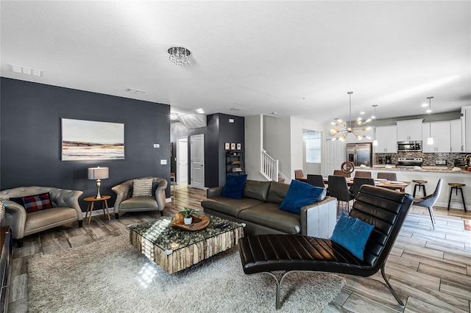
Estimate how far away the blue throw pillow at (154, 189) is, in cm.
498.0
